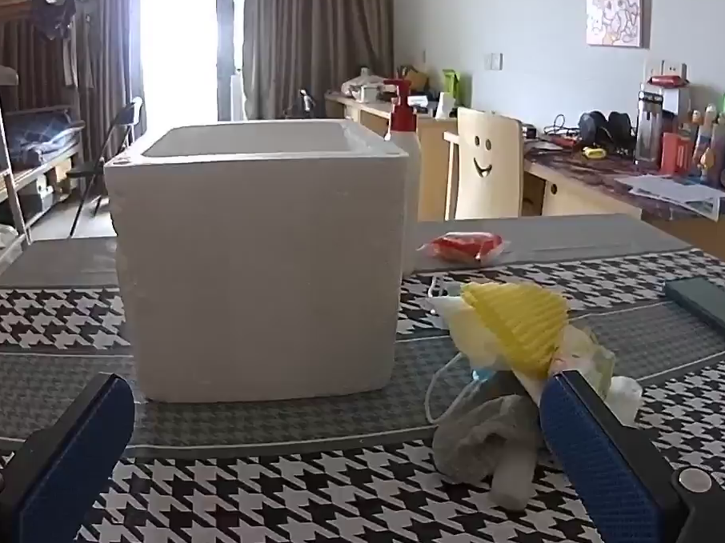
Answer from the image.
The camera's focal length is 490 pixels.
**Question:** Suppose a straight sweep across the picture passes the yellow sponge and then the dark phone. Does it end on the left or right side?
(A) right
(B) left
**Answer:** A

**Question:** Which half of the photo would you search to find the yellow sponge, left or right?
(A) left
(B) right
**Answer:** B

